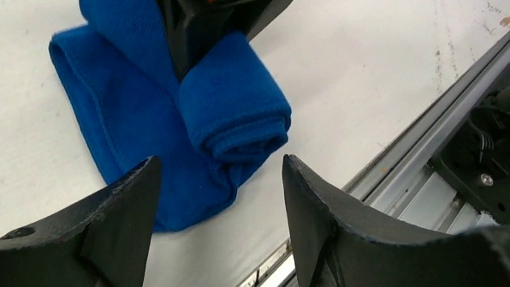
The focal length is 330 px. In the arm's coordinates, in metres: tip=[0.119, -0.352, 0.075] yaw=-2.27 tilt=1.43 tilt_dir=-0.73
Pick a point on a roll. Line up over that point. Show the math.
Roll: pixel (234, 102)
Going straight down, the gripper lands at: (206, 204)
Error right in the picture ≈ 0.004 m
Error up in the picture ≈ 0.029 m
Picture right, in the arm's axes = (cos(yaw), sin(yaw)) = (cos(-2.27), sin(-2.27)) = (-0.644, -0.765)
Picture up, in the arm's axes = (-sin(yaw), cos(yaw)) = (0.765, -0.644)
Move = error right × picture right + error up × picture up = 0.004 × (-0.644, -0.765) + 0.029 × (0.765, -0.644) = (0.020, -0.022) m
Target = tip + move = (0.119, -0.352) + (0.020, -0.022) = (0.139, -0.374) m
Length of the move = √(0.020² + (-0.022)²) = 0.030 m
Lined up before the move (within 0.02 m)? 0.030 ≥ 0.02, so no
